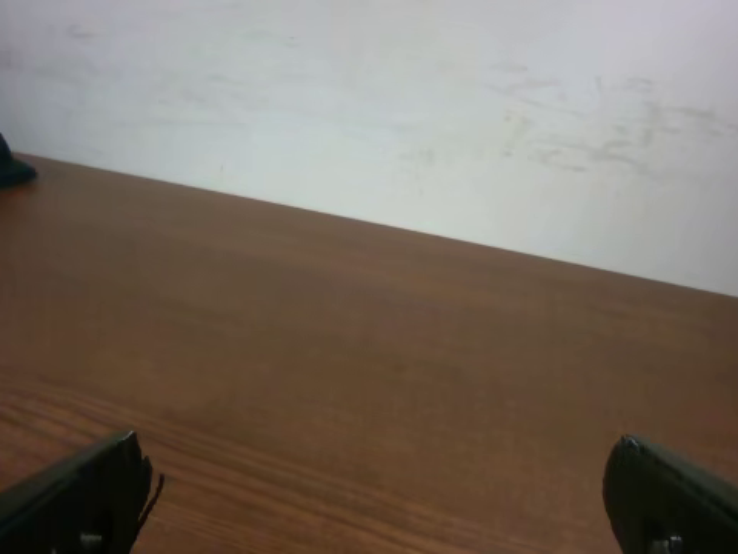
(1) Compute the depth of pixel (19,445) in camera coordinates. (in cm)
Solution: 29.1 cm
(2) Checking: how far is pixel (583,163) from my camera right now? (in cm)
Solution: 54.7 cm
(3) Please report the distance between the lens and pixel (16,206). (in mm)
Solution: 567 mm
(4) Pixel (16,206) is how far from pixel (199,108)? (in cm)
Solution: 23.7 cm
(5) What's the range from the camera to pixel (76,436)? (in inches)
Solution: 11.9 in
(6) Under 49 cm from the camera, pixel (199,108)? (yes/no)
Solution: No
